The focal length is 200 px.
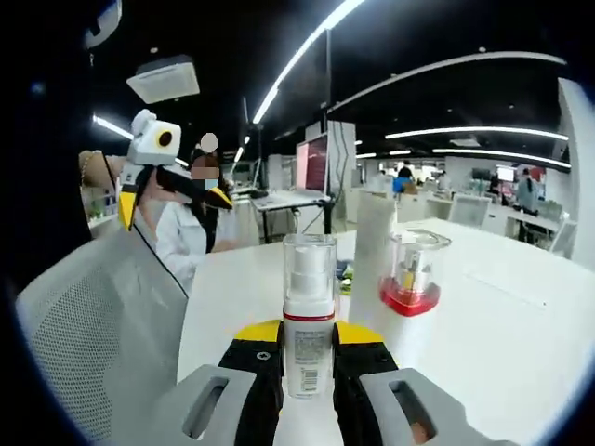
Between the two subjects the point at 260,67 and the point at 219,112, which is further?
the point at 219,112

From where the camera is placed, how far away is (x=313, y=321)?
93mm

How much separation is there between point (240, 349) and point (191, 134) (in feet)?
17.196

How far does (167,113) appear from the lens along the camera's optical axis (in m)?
2.724

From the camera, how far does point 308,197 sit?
2.437ft

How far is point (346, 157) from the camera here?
15.004 ft

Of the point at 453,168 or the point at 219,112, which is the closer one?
the point at 219,112

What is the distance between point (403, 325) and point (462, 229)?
909mm

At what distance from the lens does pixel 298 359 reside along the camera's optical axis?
0.320ft

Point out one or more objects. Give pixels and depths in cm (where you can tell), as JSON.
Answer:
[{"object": "mesh office chair", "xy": [85, 335]}, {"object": "tube", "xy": [372, 243], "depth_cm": 15.0}, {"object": "seated person", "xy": [195, 232]}, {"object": "pump bottle", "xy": [310, 321], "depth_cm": 9.3}]

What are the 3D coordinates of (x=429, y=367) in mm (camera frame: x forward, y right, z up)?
(156, 142, -162)

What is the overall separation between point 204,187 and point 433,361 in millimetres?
394

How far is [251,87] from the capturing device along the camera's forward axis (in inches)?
102.83

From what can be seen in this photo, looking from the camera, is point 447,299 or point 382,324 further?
point 447,299

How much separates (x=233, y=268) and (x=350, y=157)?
472.8 centimetres

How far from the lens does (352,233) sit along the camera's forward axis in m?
0.720

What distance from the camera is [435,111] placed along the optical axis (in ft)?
9.859

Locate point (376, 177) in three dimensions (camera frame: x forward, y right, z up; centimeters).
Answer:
(336.7, 124.4, 99.6)
